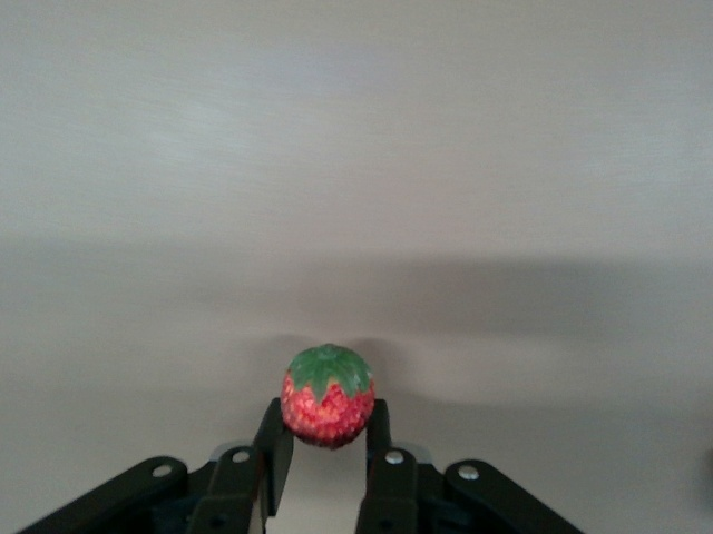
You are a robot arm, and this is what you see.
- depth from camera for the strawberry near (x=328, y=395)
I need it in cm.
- Roughly 13.3 centimetres from the viewpoint.
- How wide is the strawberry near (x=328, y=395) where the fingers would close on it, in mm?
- Probably around 30 millimetres.
